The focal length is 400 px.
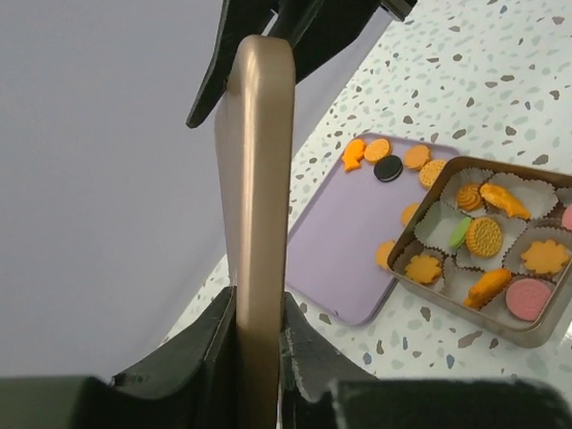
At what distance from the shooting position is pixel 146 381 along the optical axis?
0.224 ft

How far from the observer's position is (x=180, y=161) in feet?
2.313

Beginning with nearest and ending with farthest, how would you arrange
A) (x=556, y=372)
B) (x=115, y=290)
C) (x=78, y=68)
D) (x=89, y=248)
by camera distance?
1. (x=556, y=372)
2. (x=78, y=68)
3. (x=89, y=248)
4. (x=115, y=290)

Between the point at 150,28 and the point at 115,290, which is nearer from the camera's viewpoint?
the point at 150,28

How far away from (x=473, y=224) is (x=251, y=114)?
17.95 inches

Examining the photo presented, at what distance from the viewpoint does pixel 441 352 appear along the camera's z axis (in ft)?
1.539

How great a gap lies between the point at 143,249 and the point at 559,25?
2.496 feet

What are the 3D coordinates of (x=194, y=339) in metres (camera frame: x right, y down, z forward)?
(-0.022, 0.030, 0.093)

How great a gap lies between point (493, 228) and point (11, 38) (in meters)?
0.645

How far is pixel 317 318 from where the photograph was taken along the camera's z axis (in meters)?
0.592

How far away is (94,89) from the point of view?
586 mm

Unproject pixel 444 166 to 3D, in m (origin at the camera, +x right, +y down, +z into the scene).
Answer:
(0.208, -0.063, 0.531)

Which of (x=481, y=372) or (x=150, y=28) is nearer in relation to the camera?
(x=481, y=372)

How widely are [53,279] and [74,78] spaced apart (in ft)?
1.037

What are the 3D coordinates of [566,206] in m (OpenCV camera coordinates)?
(0.318, -0.009, 0.456)

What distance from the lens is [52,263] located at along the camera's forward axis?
0.629m

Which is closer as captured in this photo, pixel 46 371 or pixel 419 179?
pixel 419 179

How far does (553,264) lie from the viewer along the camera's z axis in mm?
435

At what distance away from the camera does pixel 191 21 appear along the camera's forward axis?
0.638 meters

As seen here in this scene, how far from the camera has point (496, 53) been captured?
0.660 m

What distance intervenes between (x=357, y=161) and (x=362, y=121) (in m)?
0.107

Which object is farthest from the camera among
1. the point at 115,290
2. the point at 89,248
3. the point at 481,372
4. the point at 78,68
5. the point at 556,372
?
the point at 115,290

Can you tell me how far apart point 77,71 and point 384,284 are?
1.717 feet
